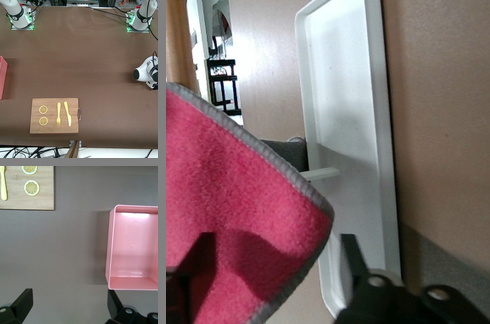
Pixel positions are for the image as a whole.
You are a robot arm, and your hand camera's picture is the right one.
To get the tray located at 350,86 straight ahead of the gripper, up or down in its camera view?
Up
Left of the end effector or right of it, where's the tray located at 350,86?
Right
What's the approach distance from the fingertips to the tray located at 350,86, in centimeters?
3.8 centimetres
